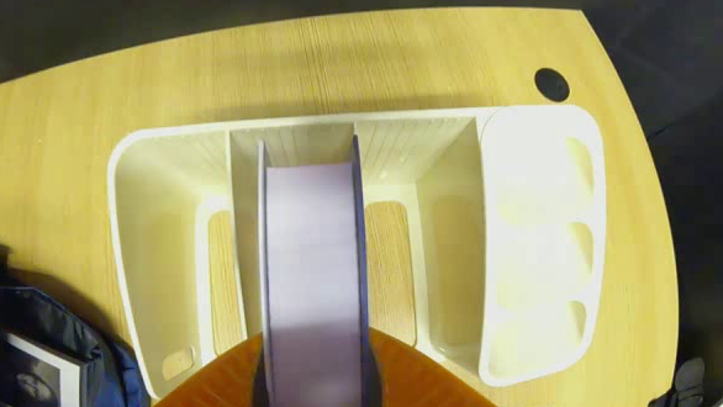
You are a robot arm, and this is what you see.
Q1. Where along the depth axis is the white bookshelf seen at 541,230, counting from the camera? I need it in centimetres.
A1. 26.6 centimeters

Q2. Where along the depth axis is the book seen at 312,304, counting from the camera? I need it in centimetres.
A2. 13.0 centimeters

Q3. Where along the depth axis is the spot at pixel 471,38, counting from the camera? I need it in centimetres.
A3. 46.0 centimeters

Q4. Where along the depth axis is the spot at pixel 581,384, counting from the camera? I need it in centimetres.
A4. 40.2 centimeters

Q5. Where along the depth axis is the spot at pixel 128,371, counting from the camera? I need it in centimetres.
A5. 34.6 centimeters

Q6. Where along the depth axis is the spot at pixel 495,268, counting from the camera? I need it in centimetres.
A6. 26.3 centimeters

